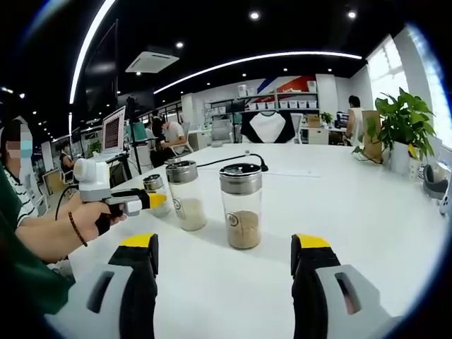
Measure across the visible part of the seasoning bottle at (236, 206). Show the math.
Real size ~ 4.6 cm
Edges: (224, 206), (260, 206)
Apparent size = 260 - 224 = 36 px
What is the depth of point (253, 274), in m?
0.15
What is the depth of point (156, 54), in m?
1.95
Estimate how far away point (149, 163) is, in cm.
217.1
